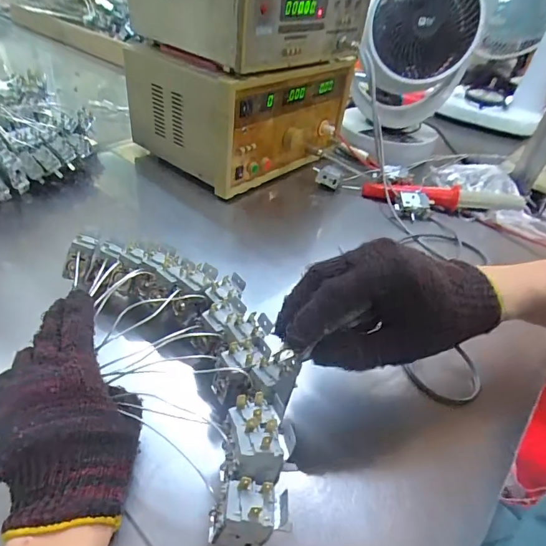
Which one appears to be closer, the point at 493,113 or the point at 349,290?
the point at 349,290

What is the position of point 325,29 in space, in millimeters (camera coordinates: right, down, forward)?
(78, -367, 607)

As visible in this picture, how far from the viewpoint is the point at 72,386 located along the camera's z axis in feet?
0.847

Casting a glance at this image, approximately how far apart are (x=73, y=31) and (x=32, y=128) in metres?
0.834

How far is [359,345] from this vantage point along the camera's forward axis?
293mm

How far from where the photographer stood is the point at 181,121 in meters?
0.591

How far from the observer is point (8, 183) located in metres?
0.552

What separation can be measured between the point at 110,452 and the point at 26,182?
18.18 inches

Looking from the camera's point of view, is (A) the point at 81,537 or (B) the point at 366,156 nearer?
(A) the point at 81,537

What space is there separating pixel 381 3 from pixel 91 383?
2.489ft

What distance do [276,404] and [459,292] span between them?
16.0 cm

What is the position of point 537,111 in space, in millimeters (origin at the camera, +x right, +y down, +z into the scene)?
(630, -386, 996)

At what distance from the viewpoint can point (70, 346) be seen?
0.282 metres

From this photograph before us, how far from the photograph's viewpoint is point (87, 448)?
25.1 centimetres

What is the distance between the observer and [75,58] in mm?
1256

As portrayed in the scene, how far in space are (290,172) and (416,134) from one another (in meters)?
0.297

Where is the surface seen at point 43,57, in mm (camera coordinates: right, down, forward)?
(-829, -781, 1394)

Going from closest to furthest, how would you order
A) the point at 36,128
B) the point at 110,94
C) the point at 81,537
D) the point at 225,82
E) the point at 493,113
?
the point at 81,537 → the point at 225,82 → the point at 36,128 → the point at 493,113 → the point at 110,94

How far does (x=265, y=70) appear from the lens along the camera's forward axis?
0.553 meters

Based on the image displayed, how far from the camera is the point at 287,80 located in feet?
1.984

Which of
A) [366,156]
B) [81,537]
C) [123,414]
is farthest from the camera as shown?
[366,156]

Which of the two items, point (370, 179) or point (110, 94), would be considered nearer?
point (370, 179)

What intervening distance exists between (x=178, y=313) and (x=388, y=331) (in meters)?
0.201
